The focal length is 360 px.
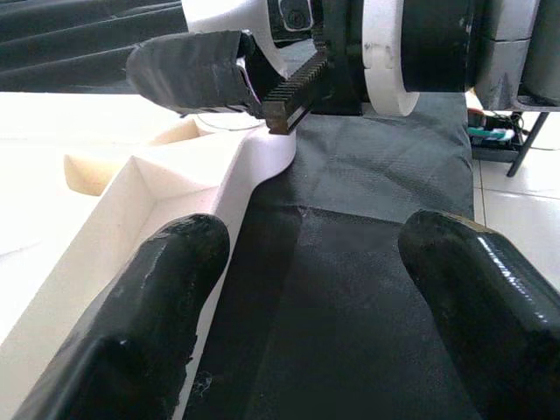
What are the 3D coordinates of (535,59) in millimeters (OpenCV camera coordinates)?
(60, -36, 85)

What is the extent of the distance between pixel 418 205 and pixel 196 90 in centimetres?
11.7

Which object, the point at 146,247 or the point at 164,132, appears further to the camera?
the point at 164,132

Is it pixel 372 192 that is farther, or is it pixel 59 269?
pixel 372 192

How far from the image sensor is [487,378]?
65mm

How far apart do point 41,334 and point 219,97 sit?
86 mm

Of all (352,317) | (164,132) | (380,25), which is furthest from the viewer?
(164,132)

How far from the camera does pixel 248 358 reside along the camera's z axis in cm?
13.0

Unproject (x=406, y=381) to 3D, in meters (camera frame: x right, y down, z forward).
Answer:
(0.041, 0.056, 0.119)

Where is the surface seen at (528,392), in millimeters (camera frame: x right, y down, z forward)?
(39, 29, 58)

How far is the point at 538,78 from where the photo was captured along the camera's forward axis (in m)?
0.09

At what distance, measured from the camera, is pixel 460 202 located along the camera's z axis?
17.2 cm

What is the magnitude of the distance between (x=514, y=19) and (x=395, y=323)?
0.329ft

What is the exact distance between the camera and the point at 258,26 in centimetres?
12.0

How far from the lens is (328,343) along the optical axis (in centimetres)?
13.1

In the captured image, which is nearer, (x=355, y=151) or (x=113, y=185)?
(x=113, y=185)

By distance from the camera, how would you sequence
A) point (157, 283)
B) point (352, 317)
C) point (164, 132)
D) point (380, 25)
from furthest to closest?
point (164, 132) → point (352, 317) → point (380, 25) → point (157, 283)

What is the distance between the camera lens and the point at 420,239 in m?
0.09

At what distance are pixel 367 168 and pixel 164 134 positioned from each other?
0.348 ft

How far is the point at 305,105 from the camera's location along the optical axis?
0.10m

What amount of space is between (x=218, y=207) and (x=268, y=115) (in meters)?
0.05

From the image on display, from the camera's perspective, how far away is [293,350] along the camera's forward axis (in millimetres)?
130

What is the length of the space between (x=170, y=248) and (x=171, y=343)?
20mm
